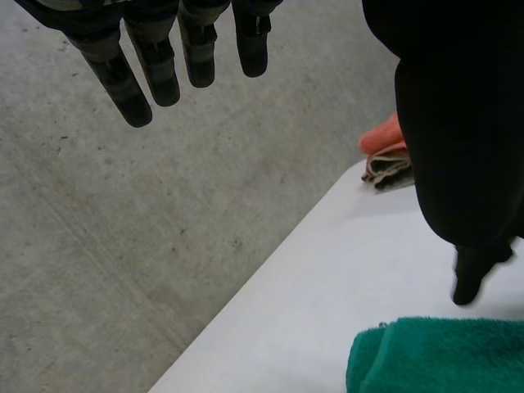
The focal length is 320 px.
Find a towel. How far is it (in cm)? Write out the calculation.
Location: (388, 167)
Edge pixels: (375, 128), (390, 188)
Apparent size = √((390 − 375)² + (188 − 128)²) = 62 px
Physical size ≈ 11.5 cm
Depth = focal length × physical size ÷ apparent size = 320 × 11.5 ÷ 62 = 59.4 cm
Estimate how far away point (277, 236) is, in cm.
74.2
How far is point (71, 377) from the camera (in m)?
0.48
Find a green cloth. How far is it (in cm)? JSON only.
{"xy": [412, 355], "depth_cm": 22.3}
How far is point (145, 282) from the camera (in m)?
0.57
